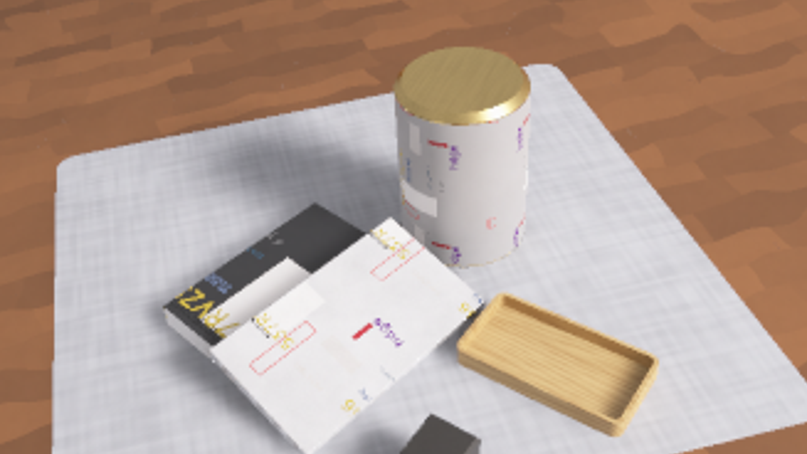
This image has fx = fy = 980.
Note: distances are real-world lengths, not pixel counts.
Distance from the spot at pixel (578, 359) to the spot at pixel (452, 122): 13.9 cm
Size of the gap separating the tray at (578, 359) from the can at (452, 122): 3.0 cm
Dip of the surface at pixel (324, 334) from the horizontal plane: 17 degrees
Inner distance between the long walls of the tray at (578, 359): 4.6 cm
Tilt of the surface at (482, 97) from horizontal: 1 degree
